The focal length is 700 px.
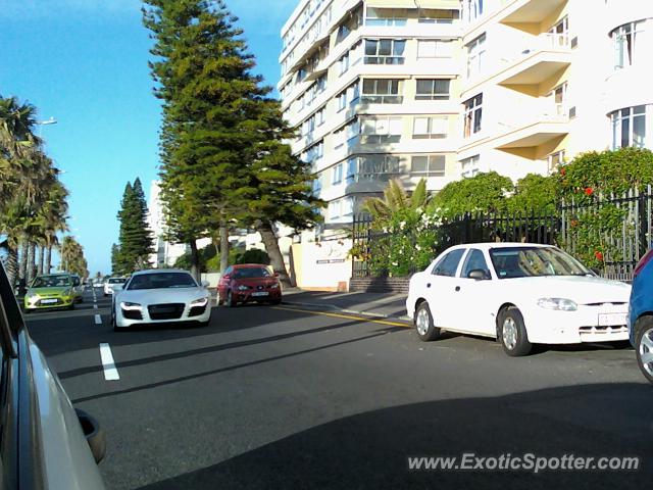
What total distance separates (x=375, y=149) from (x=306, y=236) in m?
13.6

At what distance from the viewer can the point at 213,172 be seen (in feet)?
116

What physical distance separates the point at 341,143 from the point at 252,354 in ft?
131

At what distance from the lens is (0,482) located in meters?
1.32

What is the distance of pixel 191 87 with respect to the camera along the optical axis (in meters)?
36.4

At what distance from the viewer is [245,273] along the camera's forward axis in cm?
2469

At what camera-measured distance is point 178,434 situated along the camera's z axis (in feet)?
18.4

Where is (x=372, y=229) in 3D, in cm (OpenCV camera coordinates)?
(192, -65, 2900)

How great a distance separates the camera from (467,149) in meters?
34.5

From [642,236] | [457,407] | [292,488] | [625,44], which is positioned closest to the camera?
[292,488]

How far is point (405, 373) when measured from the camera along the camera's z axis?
831 cm

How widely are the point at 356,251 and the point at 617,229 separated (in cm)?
1424

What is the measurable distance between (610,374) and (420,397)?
2428mm

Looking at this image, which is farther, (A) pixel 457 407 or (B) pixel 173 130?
(B) pixel 173 130

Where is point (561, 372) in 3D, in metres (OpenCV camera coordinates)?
(2.67, 1.44, 7.96)

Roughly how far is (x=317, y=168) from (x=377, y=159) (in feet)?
29.4

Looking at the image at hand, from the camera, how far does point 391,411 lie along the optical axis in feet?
20.2

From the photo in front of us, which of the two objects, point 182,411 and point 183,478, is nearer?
point 183,478

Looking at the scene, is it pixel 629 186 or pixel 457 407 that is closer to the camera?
pixel 457 407

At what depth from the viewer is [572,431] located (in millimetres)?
5238

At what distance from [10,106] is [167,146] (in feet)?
54.1

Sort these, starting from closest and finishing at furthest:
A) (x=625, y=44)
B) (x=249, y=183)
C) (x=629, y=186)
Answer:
(x=629, y=186), (x=625, y=44), (x=249, y=183)

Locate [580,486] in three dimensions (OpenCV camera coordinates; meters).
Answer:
(1.47, 1.40, 4.07)
